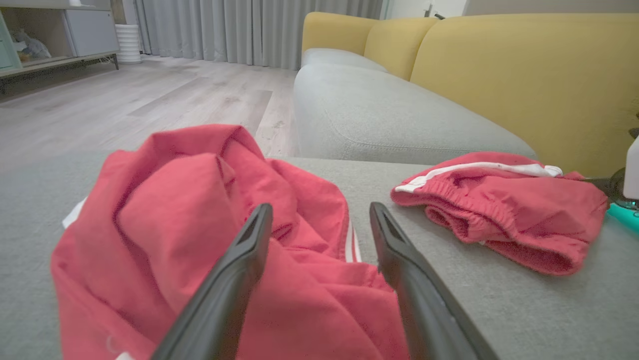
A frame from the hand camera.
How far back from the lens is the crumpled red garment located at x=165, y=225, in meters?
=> 0.086 meters
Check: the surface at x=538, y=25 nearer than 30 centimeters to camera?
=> No
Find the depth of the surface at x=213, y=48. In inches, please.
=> 119.1 inches
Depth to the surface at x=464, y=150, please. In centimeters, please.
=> 53.8 centimeters
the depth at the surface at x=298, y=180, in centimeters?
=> 18.1 centimeters
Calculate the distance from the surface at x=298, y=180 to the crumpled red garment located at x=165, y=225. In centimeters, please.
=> 10.5 centimeters
